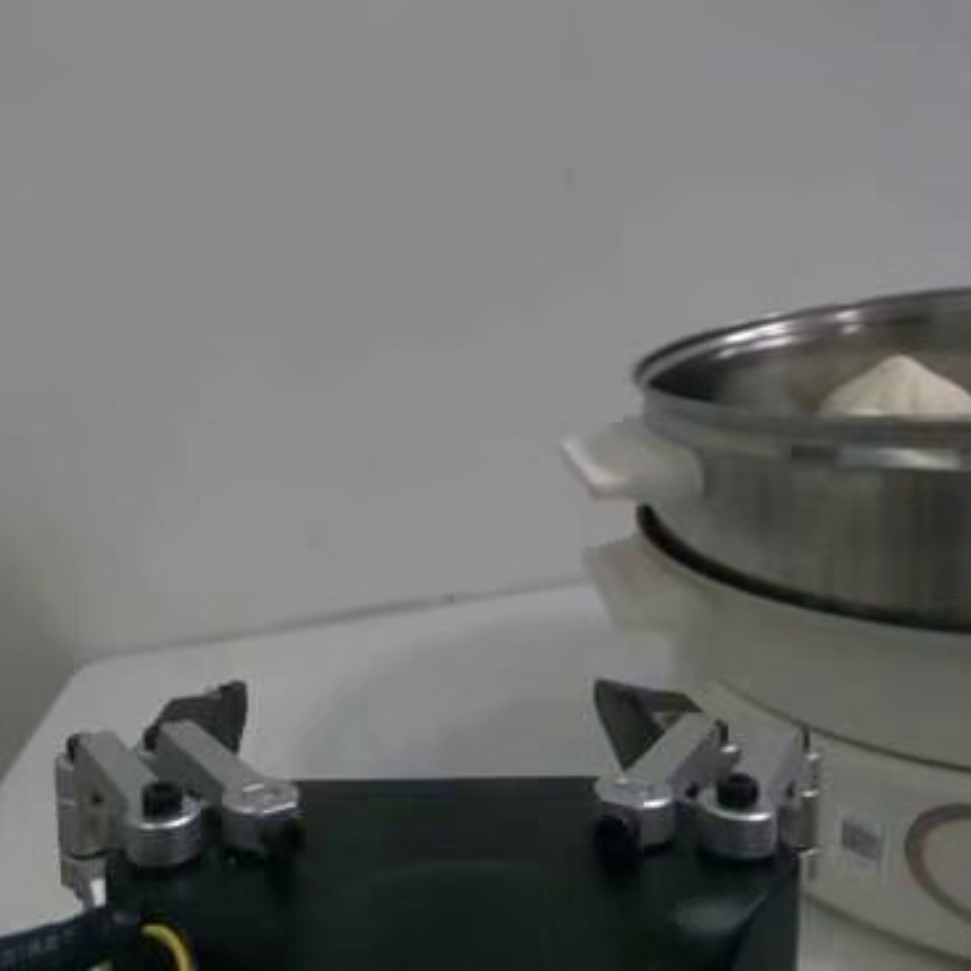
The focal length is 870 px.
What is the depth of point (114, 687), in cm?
67.5
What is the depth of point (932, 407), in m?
0.42
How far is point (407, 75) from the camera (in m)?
0.62
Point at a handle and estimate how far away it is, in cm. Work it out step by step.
Location: (629, 463)
Edges: (583, 483), (691, 448)
Size in the image = √((691 − 583)² + (483 − 448)²) = 114 px
Actual size ≈ 4.6 cm
Distance = focal length × actual size / size in the image = 870 × 4.6 / 114 = 35.1 cm
